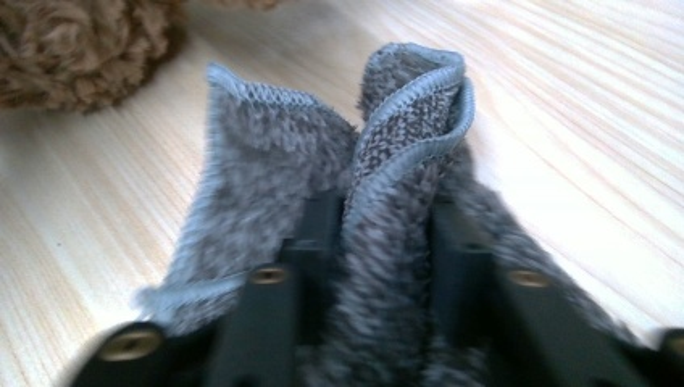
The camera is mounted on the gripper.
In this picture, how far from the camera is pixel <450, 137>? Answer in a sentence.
In this image, the depth of pixel <450, 137> is roughly 9.2 cm.

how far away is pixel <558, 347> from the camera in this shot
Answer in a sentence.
Pixel <558, 347> sits 5.0 cm from the camera.

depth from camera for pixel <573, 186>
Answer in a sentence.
The range from the camera to pixel <573, 186> is 12.0 cm.

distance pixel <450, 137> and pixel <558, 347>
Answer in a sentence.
A string stretched from pixel <450, 137> to pixel <558, 347> would measure 5.6 cm.

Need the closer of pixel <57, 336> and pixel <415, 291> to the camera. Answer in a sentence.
Comparing pixel <57, 336> with pixel <415, 291>, the nearer to the camera is pixel <415, 291>.

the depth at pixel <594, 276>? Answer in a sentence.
Pixel <594, 276> sits 10.8 cm from the camera.

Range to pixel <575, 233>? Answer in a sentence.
Pixel <575, 233> sits 11.4 cm from the camera.

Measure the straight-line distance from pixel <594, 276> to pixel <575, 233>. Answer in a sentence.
The distance from pixel <594, 276> to pixel <575, 233> is 1.4 cm.

